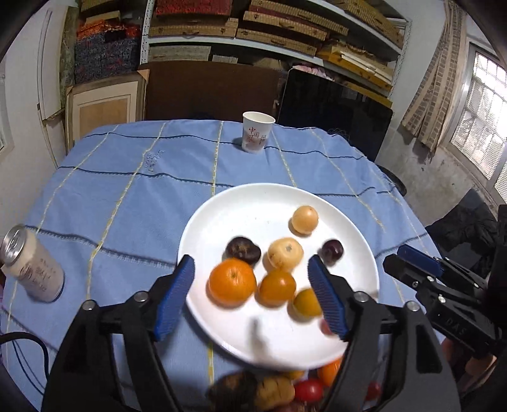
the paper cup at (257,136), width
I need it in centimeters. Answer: Roughly 6.0 centimetres
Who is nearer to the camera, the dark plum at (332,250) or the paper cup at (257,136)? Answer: The dark plum
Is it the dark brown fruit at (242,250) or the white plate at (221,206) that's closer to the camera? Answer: The dark brown fruit
